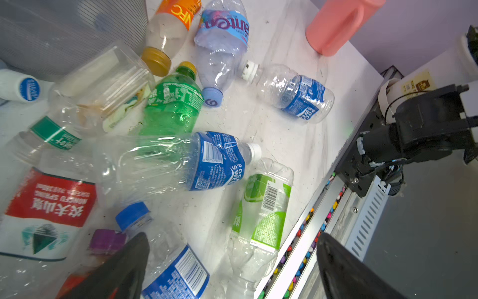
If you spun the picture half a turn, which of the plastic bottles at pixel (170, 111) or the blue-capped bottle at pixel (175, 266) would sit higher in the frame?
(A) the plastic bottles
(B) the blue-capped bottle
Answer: B
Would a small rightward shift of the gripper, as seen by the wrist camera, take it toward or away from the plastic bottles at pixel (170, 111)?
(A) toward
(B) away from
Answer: B
